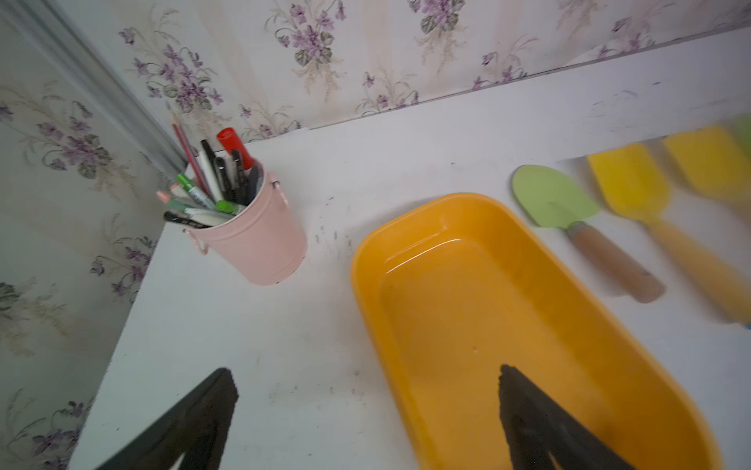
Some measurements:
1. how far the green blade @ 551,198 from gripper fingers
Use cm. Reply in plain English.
About 32.4 centimeters straight-line.
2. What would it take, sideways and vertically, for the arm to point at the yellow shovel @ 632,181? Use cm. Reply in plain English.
I'd say 29.8 centimeters right and 0.0 centimeters up.
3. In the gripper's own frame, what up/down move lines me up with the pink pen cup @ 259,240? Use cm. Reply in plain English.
Go 4.3 centimeters down.
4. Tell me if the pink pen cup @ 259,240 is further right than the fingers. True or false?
false
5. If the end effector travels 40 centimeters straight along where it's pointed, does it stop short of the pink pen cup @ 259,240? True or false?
false
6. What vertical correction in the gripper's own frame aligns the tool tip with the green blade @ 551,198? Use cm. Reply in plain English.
The gripper should go 2.2 centimeters down.
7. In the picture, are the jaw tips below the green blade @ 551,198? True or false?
True.
